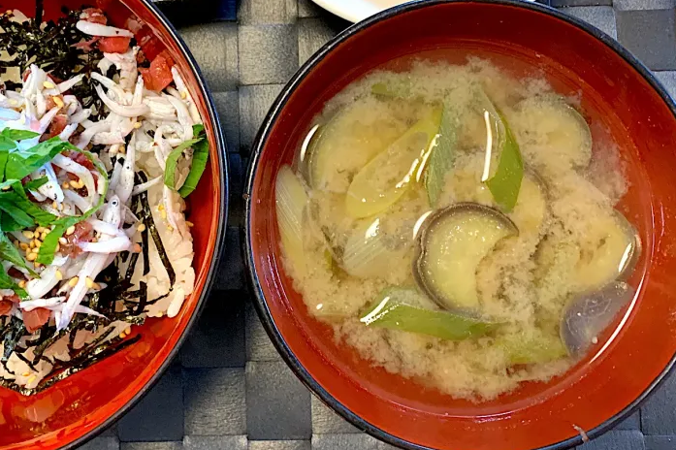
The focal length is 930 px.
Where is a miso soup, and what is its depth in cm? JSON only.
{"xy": [459, 225], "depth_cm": 23.6}
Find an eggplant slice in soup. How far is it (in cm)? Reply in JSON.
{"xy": [459, 252], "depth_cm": 23.5}
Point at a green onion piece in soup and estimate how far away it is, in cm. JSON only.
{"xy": [421, 316], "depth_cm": 23.4}
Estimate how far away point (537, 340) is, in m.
0.24
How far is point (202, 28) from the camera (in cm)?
27.5
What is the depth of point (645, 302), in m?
0.23
